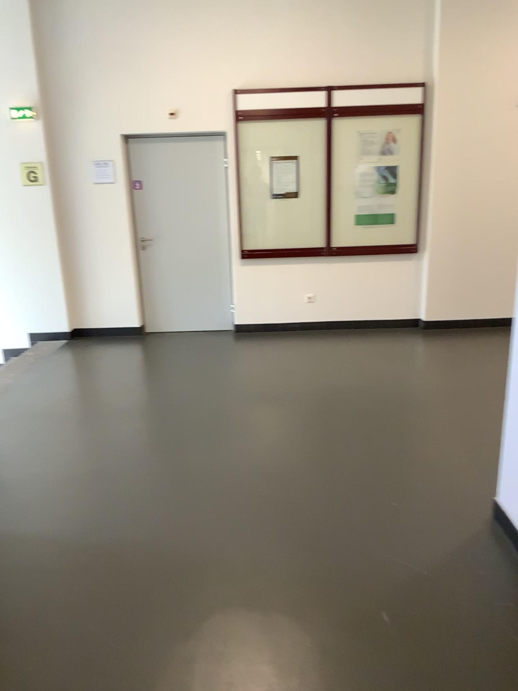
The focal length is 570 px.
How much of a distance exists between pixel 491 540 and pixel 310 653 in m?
1.03

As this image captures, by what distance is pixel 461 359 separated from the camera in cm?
491

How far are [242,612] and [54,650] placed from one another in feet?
2.20

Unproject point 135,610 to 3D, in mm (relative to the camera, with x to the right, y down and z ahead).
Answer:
(-463, 1024, 2152)

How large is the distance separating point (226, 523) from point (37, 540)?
2.82 feet

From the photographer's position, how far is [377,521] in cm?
267

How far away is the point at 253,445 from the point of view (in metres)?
3.47

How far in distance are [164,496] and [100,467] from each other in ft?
1.78

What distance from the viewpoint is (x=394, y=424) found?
3711mm

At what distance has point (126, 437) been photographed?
11.9 feet

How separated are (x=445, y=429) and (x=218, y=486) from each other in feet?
5.01

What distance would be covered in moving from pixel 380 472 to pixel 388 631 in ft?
3.77

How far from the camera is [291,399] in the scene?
4180 mm

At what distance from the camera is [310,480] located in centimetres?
304

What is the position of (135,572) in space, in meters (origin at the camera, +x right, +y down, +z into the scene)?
(-0.51, 0.97, 2.36)

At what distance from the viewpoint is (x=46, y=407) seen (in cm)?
415

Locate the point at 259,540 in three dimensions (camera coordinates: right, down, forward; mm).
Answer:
(5, 901, 2551)

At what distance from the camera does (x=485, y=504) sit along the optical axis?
2.78m
